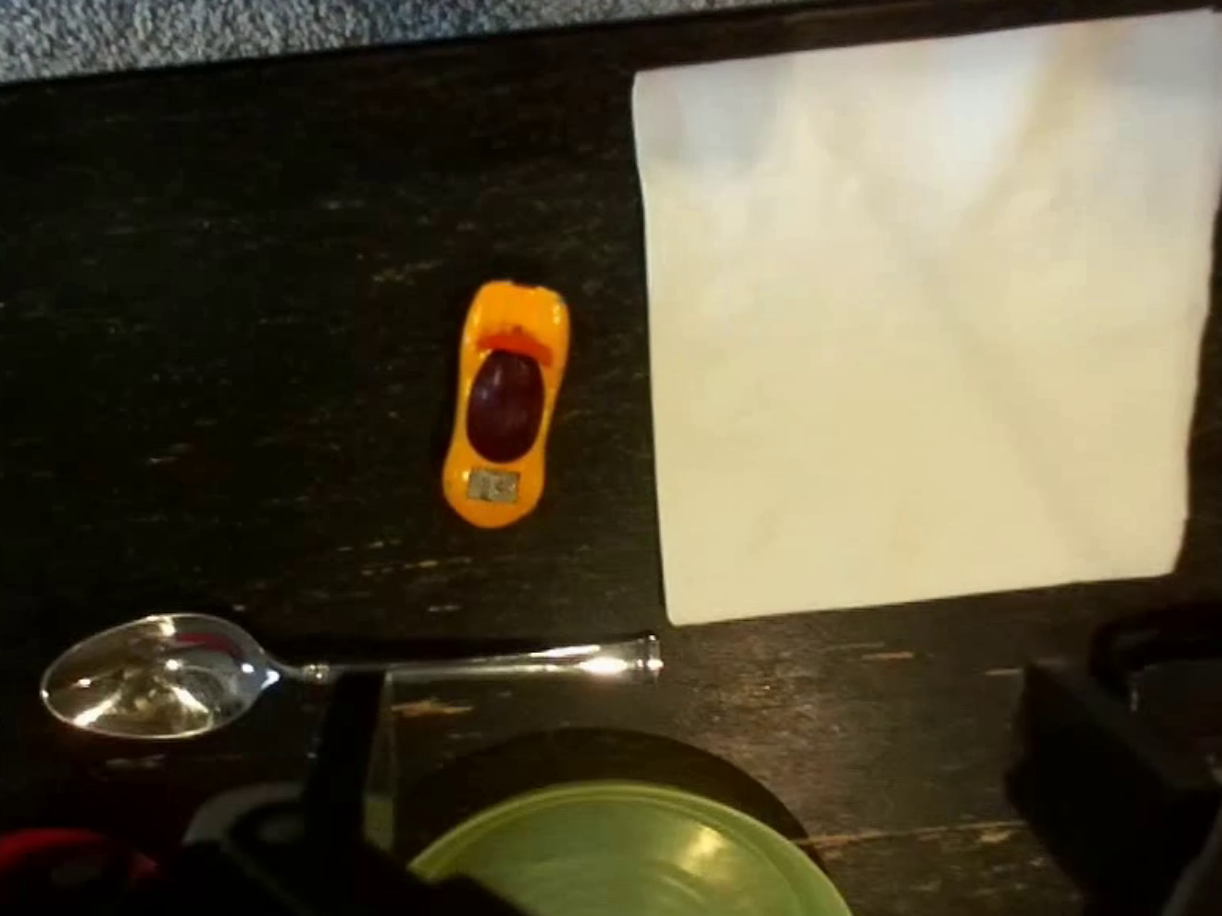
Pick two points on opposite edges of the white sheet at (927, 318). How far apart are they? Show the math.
Actual size ≈ 16.3 cm
Opposite edges: (652, 346), (1207, 291)
Size in the image = √((1207 - 652)² + (346 - 291)²) = 558 px
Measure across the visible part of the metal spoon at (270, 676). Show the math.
Actual size ≈ 19.6 cm
Opposite edges: (43, 676), (655, 676)
Size in the image = 655 - 43 = 612 px
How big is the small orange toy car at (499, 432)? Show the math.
Actual size ≈ 7.2 cm
Opposite edges: (483, 527), (524, 286)
Size in the image = √((524 - 483)² + (527 - 286)²) = 244 px
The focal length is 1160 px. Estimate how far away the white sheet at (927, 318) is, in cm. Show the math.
Distance = focal length · actual size / size in the image = 1160 · 16.3 / 558 = 33.9 cm
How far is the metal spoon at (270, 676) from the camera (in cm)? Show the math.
Distance = focal length · actual size / size in the image = 1160 · 19.6 / 612 = 37.2 cm
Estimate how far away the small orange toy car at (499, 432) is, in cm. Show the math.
Distance = focal length · actual size / size in the image = 1160 · 7.2 / 244 = 34.2 cm
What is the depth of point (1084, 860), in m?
0.141
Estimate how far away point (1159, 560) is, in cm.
36.6
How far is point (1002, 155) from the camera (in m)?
0.329
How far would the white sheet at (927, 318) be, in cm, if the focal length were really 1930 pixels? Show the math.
Distance = focal length · actual size / size in the image = 1930 · 16.3 / 558 = 56.4 cm
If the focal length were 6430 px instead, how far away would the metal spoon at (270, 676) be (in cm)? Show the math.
Distance = focal length · actual size / size in the image = 6430 · 19.6 / 612 = 205.9 cm
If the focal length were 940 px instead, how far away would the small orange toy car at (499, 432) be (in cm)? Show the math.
Distance = focal length · actual size / size in the image = 940 · 7.2 / 244 = 27.7 cm
